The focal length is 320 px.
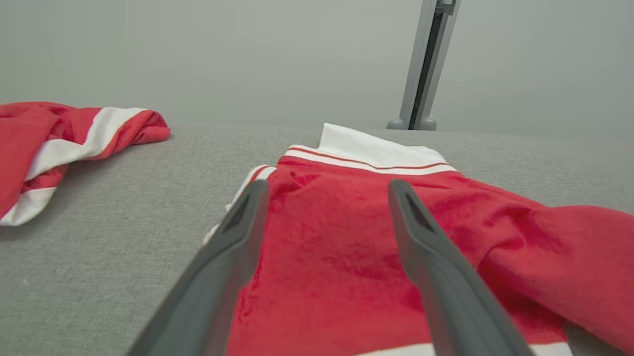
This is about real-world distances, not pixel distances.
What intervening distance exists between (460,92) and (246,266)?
0.766 meters

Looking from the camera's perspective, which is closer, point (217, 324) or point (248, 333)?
point (217, 324)

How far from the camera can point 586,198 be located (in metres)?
0.282

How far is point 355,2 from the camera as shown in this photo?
61.8 centimetres

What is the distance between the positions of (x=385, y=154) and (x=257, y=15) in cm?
46.8

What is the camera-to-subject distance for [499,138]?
402 millimetres

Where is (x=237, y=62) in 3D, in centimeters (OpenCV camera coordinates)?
(-16.1, -23.9, 67.5)

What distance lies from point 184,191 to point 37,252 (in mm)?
105

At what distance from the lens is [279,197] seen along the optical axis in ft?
0.629

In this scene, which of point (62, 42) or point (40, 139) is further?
point (62, 42)

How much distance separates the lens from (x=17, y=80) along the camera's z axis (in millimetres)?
674

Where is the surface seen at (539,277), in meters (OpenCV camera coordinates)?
(0.122, 0.054, 0.160)

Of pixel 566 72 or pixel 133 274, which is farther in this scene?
pixel 566 72

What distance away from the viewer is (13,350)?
0.524ft

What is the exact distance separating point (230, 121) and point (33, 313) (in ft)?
1.967

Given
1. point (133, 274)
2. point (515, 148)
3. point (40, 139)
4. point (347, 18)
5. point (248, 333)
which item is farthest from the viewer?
point (347, 18)

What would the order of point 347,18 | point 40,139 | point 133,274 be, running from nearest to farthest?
point 133,274 → point 40,139 → point 347,18

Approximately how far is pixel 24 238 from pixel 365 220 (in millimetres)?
239

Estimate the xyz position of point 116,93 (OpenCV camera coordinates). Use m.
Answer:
(-0.425, -0.180, 0.700)

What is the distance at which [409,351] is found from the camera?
15.5cm

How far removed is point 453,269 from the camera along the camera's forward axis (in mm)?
73

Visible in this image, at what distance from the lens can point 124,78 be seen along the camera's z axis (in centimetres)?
68.3

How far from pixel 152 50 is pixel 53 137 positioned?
445 mm
